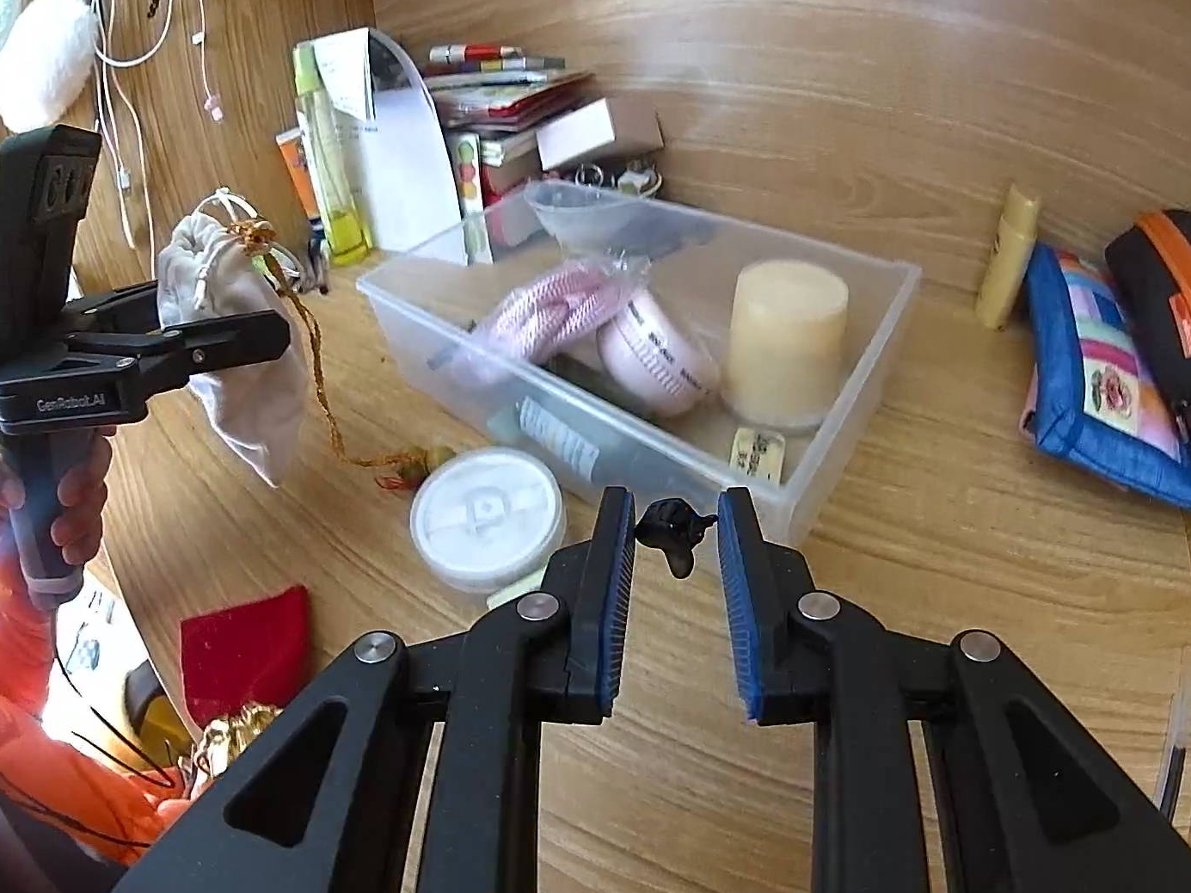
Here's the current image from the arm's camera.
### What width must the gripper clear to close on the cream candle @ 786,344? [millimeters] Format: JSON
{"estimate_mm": 54}

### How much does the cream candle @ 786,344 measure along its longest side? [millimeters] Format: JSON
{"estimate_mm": 82}

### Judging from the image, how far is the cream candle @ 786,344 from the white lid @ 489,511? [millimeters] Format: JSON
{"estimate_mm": 144}

